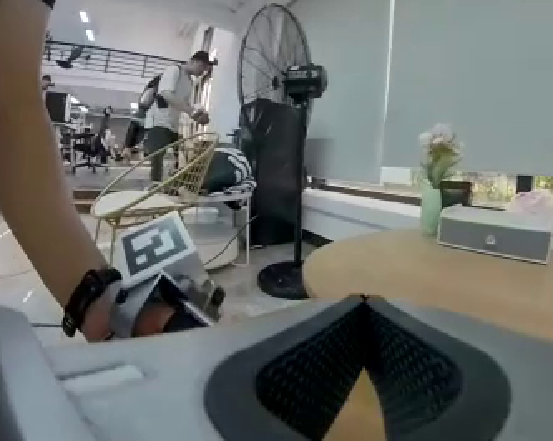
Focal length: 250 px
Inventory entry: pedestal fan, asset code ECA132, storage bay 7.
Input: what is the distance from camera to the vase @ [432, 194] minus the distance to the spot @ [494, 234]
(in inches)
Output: 6.7 inches
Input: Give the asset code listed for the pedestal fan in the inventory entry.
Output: ECA132
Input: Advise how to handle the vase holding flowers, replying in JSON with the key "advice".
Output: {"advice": "Grip the body of the vase gently, keep it upright and avoid knocking the flowers."}
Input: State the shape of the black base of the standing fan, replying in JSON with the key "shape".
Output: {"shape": "round"}
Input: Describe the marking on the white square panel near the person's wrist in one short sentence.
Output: It has a black-and-white blocky marker pattern, like a fiducial tag.
